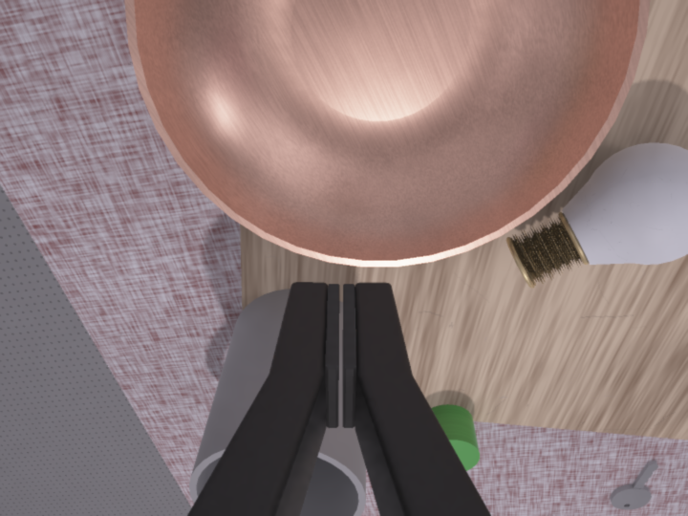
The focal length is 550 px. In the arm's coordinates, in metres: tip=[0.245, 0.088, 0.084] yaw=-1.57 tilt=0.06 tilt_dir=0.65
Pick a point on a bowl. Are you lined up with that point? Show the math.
Bowl: pixel (383, 113)
Spot straight below the gripper: (354, 93)
Offset right in the picture: about 0.012 m
Offset up in the picture: about -0.008 m
Picture right, in the arm's axes = (cos(yaw), sin(yaw)) = (cos(-1.57), sin(-1.57)) = (0.001, -1.000)
Picture up, in the arm's axes = (-sin(yaw), cos(yaw)) = (1.000, 0.001)
Move = offset right * picture right + offset up * picture up = 0.012 * (0.001, -1.000) + (-0.008) * (1.000, 0.001) = (-0.008, -0.012) m
New position = tip + move = (0.245, 0.088) + (-0.008, -0.012) = (0.237, 0.076) m
Length of the move = sqrt((-0.008)^2 + (-0.012)^2) = 0.014 m
Lined up (within 0.02 m)? 0.014 < 0.02, so yes
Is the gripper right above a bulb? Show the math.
Bulb: pixel (615, 216)
Spot straight below the gripper: (354, 93)
Offset right in the picture: about 0.102 m
Offset up in the picture: about -0.034 m
Picture right, in the arm's axes = (cos(yaw), sin(yaw)) = (cos(-1.57), sin(-1.57)) = (0.001, -1.000)
Picture up, in the arm's axes = (-sin(yaw), cos(yaw)) = (1.000, 0.001)
Move = offset right * picture right + offset up * picture up = 0.102 * (0.001, -1.000) + (-0.034) * (1.000, 0.001) = (-0.034, -0.102) m
New position = tip + move = (0.245, 0.088) + (-0.034, -0.102) = (0.211, -0.014) m
Length of the move = sqrt((-0.034)^2 + (-0.102)^2) = 0.108 m
Lined up (within 0.02 m)? 0.108 >= 0.02, so no
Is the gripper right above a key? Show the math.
Key: pixel (634, 491)
Spot straight below the gripper: (354, 93)
Offset right in the picture: about 0.198 m
Offset up in the picture: about -0.272 m
Picture right, in the arm's axes = (cos(yaw), sin(yaw)) = (cos(-1.57), sin(-1.57)) = (0.001, -1.000)
Picture up, in the arm's axes = (-sin(yaw), cos(yaw)) = (1.000, 0.001)
Move = offset right * picture right + offset up * picture up = 0.198 * (0.001, -1.000) + (-0.272) * (1.000, 0.001) = (-0.272, -0.198) m
New position = tip + move = (0.245, 0.088) + (-0.272, -0.198) = (-0.027, -0.110) m
Length of the move = sqrt((-0.272)^2 + (-0.198)^2) = 0.336 m
Lined up (within 0.02 m)? 0.336 >= 0.02, so no
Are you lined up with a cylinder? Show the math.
Cylinder: pixel (460, 432)
Spot straight below the gripper: (354, 93)
Offset right in the picture: about 0.065 m
Offset up in the picture: about -0.193 m
Picture right, in the arm's axes = (cos(yaw), sin(yaw)) = (cos(-1.57), sin(-1.57)) = (0.001, -1.000)
Picture up, in the arm's axes = (-sin(yaw), cos(yaw)) = (1.000, 0.001)
Move = offset right * picture right + offset up * picture up = 0.065 * (0.001, -1.000) + (-0.193) * (1.000, 0.001) = (-0.193, -0.065) m
New position = tip + move = (0.245, 0.088) + (-0.193, -0.065) = (0.052, 0.023) m
Length of the move = sqrt((-0.193)^2 + (-0.065)^2) = 0.204 m
Lined up (within 0.02 m)? 0.204 >= 0.02, so no
